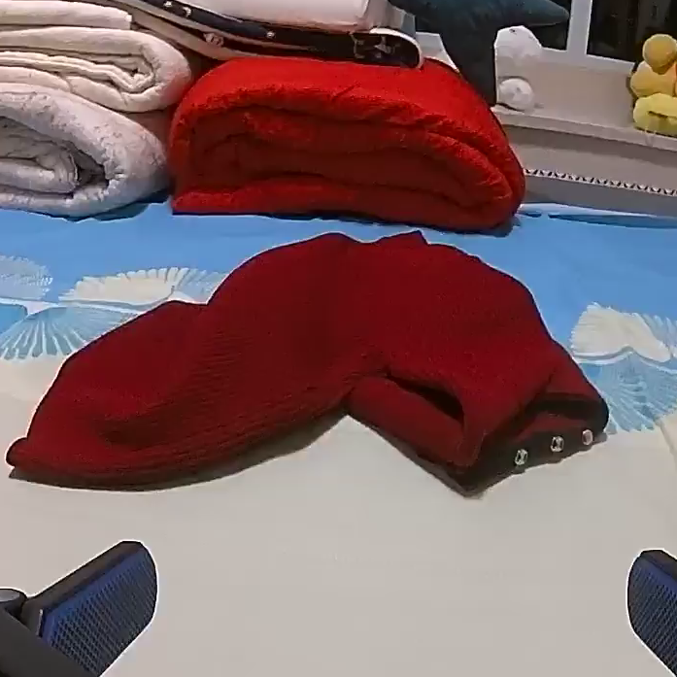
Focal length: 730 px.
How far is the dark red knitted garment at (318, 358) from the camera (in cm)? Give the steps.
Actual span ≈ 47.5 cm
Endpoints: (69, 357), (571, 360)
Span in pixels = √((571 - 69)² + (360 - 357)²) = 502 px
Depth = focal length · actual span / span in pixels = 730 · 47.5 / 502 = 69.1 cm
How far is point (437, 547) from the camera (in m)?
0.49
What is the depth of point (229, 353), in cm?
58.1
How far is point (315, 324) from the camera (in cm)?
63.3
